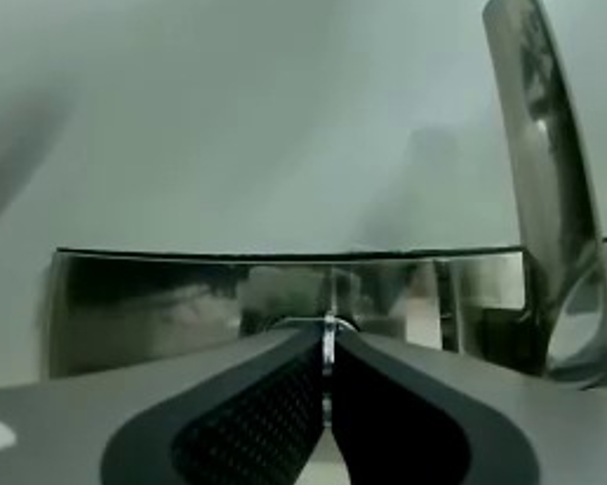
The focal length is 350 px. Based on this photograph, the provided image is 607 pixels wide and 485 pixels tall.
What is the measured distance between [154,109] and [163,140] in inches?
0.78

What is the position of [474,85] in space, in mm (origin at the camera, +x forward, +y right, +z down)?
(156, 87, -78)

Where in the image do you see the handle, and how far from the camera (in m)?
(542,175), 0.088 m

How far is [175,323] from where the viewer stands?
5.97 inches

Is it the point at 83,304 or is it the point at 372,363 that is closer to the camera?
the point at 372,363

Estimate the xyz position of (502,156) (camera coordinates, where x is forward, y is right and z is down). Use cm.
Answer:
(15.0, 9.5, -3.8)

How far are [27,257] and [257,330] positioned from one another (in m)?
0.127

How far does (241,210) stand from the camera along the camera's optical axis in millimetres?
159

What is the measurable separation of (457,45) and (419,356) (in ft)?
0.520

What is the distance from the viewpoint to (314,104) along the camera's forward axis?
0.163 m

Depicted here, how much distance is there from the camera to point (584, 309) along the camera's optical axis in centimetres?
7.8

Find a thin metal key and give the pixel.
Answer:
[330,326]

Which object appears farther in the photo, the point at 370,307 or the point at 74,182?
the point at 74,182

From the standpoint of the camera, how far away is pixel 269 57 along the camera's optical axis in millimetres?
169

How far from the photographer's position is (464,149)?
152 millimetres

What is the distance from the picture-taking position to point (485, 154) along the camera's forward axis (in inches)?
5.94

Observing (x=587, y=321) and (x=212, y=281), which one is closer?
(x=587, y=321)

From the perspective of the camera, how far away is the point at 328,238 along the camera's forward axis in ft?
0.504

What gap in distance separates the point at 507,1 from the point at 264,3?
0.139 m

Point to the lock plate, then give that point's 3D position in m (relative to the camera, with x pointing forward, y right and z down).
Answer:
(163, 304), at (0.154, -0.060, 0.028)
